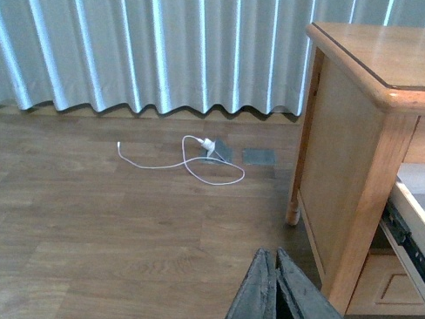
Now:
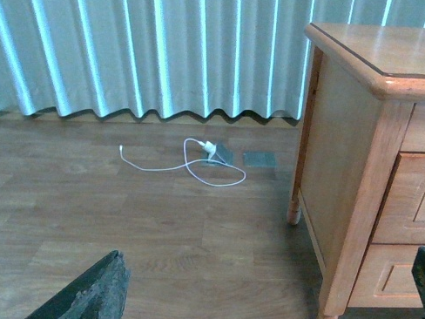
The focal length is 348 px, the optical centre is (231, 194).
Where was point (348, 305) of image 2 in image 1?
[347, 313]
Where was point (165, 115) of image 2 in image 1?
[163, 110]
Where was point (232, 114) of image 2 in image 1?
[232, 110]
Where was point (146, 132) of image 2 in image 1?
[144, 128]
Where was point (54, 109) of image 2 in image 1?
[51, 103]
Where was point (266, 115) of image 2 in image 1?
[266, 111]
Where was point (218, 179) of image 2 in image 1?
[216, 178]
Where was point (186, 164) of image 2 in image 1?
[185, 161]
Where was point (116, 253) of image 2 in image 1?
on the gripper
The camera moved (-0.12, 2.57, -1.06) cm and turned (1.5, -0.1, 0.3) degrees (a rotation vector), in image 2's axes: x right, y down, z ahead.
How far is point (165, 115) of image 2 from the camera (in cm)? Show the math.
Same point in image 1: (163, 110)
Lens distortion: small
Without the rotation = (163, 110) rotated by (-1.5, 0.1, -0.3) degrees = (164, 120)
Parallax in y = 120 − 115 = 5 px, too small to triangulate
Depth by eye ≈ 153.7 cm
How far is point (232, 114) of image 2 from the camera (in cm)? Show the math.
Same point in image 1: (232, 110)
Lens distortion: small
Without the rotation = (232, 110) rotated by (-1.5, 0.1, -0.3) degrees = (232, 120)
Parallax in y = 120 − 114 = 6 px, too small to triangulate
Depth by eye ≈ 155.3 cm
